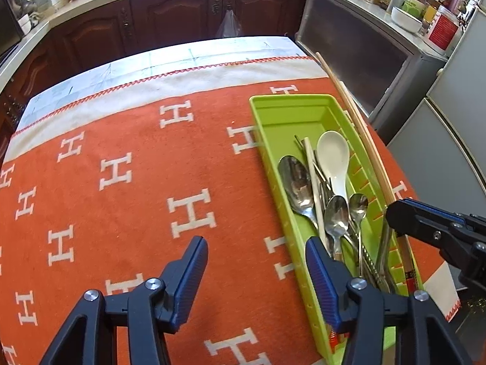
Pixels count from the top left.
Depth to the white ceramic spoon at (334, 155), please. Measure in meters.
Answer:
approximately 0.259 meters
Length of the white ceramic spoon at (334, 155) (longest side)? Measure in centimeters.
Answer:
approximately 7.0 centimeters
